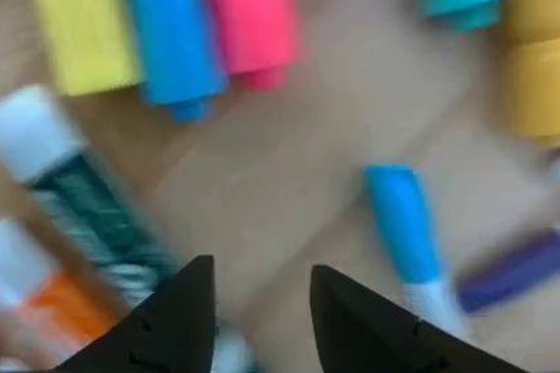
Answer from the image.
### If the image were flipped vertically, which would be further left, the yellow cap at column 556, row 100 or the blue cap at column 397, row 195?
the blue cap

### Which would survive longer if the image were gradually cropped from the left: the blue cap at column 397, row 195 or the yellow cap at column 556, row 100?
the yellow cap

